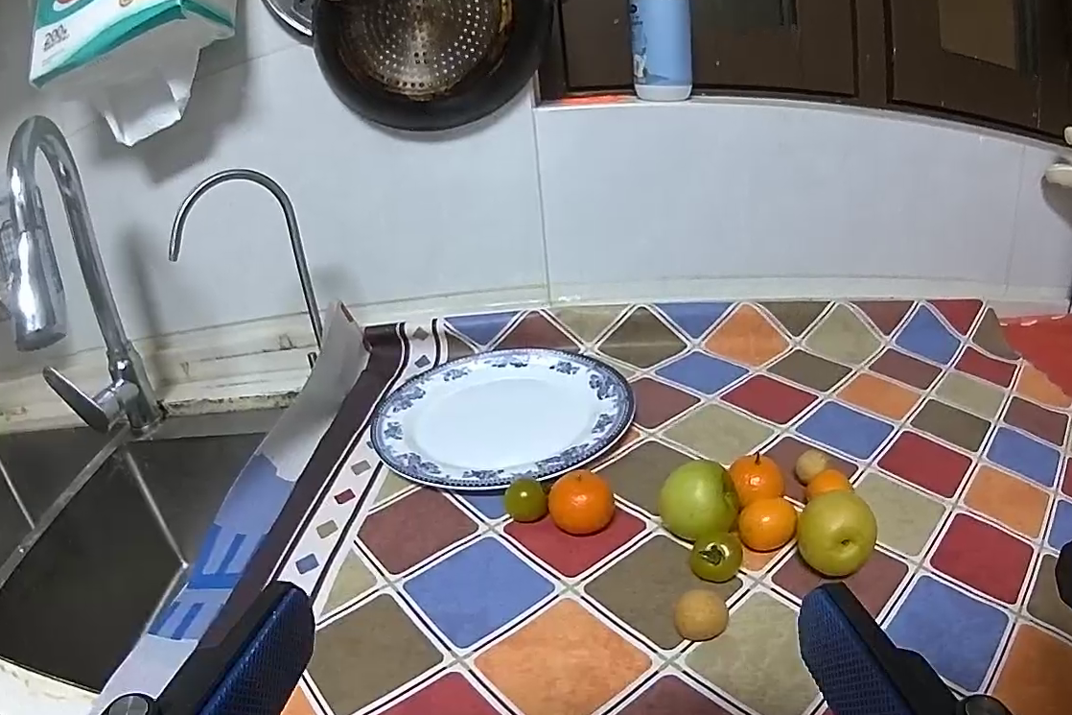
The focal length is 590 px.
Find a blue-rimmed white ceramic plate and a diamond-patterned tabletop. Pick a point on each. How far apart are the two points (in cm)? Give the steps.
Blue-rimmed white ceramic plate: at (502, 417), depth ≈ 50.2 cm
Diamond-patterned tabletop: at (563, 659), depth ≈ 29.0 cm
Difference in the image plane ≈ 13.6 cm
Depth difference = 50.2 - 29.0 = 21.2 cm
Total distance = √(difference in the image plane² + depth difference²) = √(13.6² + 21.2²) = 25.2 cm
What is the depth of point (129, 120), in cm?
44.6
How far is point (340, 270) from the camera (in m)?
0.602
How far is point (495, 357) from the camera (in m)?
0.584
